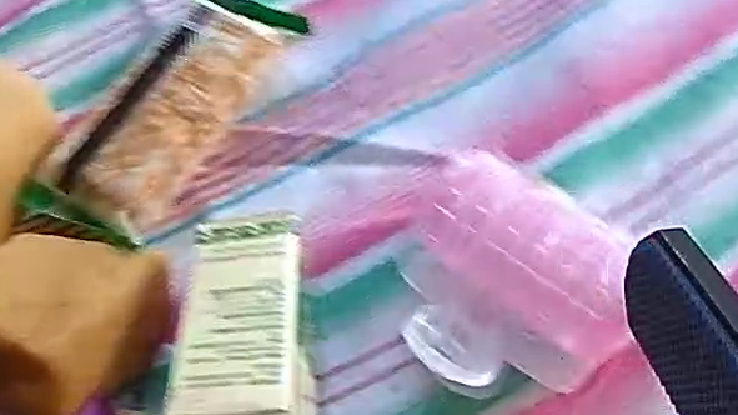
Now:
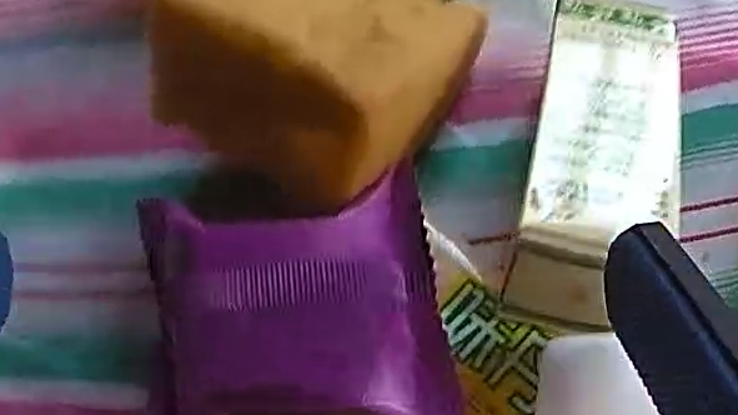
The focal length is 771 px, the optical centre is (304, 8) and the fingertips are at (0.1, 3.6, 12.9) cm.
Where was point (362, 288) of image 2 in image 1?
out of view
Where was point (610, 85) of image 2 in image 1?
[237, 291]
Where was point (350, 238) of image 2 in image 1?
out of view
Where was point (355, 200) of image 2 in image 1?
out of view
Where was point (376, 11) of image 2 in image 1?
[68, 281]
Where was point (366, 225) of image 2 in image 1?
out of view
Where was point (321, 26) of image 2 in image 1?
[19, 306]
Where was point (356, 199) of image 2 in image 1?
out of view
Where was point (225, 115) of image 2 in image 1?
out of view
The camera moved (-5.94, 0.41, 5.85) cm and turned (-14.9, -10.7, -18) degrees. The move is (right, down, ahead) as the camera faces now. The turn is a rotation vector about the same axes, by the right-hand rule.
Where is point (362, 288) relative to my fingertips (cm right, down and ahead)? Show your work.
Same point in image 1: out of view, so can't triangulate
Depth: about 13.4 cm
Right of the camera: about 1.1 cm
Down from the camera: about 5.1 cm
Offset = (right, down, depth) - fingertips = (1.1, 5.1, 13.4) - (0.1, 3.6, 12.9) = (1.0, 1.5, 0.5) cm
Between the fingers? maybe
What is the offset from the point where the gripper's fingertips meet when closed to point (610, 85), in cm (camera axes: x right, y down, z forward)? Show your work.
Same point in image 1: (237, 291)
Lens distortion: too large to triangulate
Depth: about 15.3 cm
Right of the camera: about 6.4 cm
Down from the camera: about 1.6 cm
Offset = (right, down, depth) - fingertips = (6.4, 1.6, 15.3) - (0.1, 3.6, 12.9) = (6.3, -2.0, 2.4) cm
Between the fingers? no
